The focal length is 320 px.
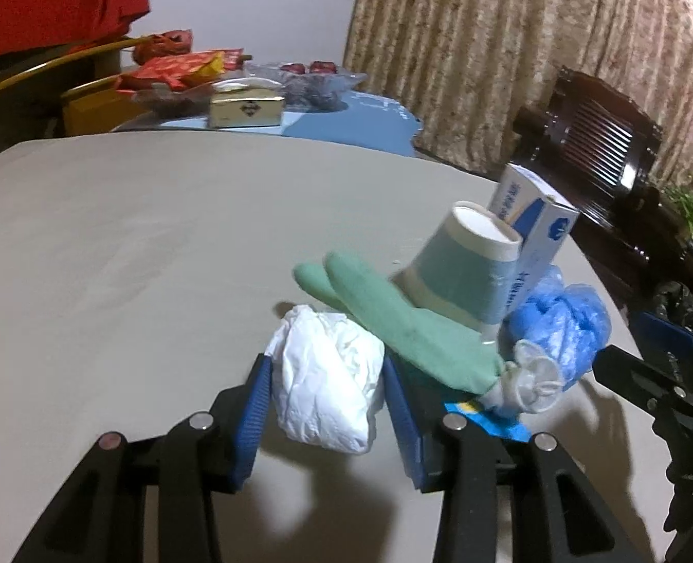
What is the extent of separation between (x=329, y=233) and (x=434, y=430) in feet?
0.705

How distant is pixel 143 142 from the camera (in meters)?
0.387

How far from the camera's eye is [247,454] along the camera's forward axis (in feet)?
0.236

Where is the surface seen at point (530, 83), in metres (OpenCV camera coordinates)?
(1.143, -1.209, 1.414)

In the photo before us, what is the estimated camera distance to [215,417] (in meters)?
0.074

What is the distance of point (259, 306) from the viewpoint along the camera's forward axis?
20.0 centimetres

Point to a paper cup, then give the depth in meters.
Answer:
(465, 268), 0.181 meters

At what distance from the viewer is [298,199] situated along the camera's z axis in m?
0.304

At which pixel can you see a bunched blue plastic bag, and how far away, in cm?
[563,324], 18.0 cm

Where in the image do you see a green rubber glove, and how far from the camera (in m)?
[398, 319], 0.120 m

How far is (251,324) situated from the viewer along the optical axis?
0.618 ft

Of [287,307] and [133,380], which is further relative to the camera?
[287,307]

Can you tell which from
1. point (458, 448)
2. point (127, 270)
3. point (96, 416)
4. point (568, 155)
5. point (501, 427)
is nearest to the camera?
point (458, 448)

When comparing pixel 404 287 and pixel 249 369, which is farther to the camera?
pixel 404 287

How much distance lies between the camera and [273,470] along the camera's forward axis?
0.128 metres

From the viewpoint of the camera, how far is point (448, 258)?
0.188m

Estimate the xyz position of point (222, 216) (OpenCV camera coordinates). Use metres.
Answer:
(-0.111, -0.059, 0.266)

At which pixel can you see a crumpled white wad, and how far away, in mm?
(329, 376), 98 mm

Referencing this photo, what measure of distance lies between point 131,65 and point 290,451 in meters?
1.578

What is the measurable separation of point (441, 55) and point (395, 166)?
193.9cm

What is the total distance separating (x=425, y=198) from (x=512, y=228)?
0.574ft
